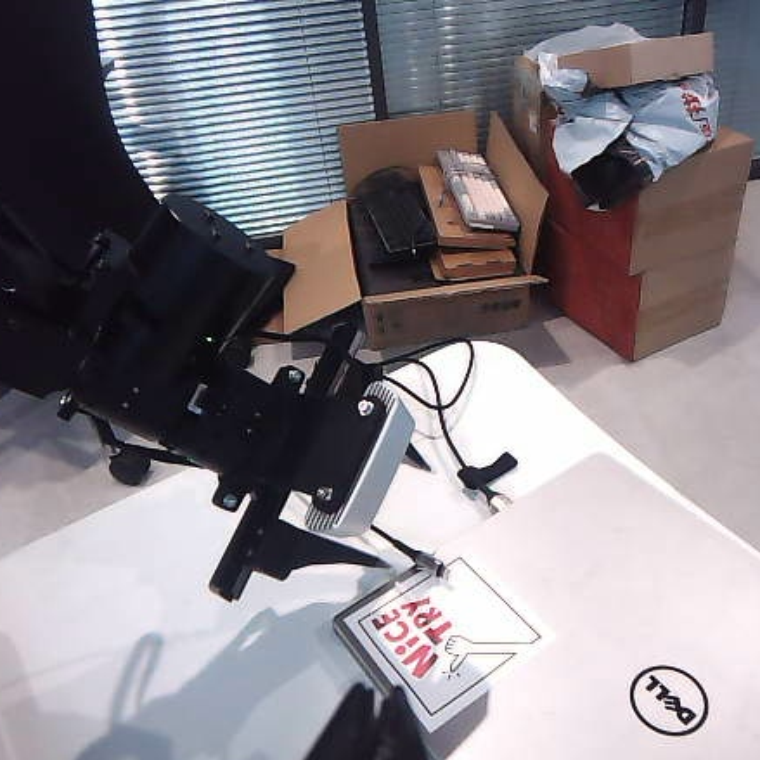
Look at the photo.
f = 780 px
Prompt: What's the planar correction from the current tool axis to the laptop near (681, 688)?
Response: Right 12.5 cm, then down 26.4 cm

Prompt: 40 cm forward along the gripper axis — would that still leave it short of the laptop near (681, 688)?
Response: Nope

